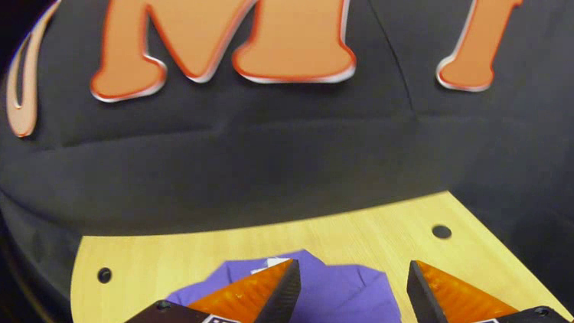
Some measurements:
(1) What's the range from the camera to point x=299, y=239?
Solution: approximately 552 mm
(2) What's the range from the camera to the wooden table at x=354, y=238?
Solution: approximately 536 mm
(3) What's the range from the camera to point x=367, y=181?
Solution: approximately 519 mm
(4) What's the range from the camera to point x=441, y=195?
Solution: approximately 615 mm
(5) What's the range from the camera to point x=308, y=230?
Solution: approximately 576 mm
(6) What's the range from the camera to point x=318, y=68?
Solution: approximately 317 mm
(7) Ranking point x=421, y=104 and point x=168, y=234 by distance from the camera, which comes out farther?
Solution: point x=168, y=234
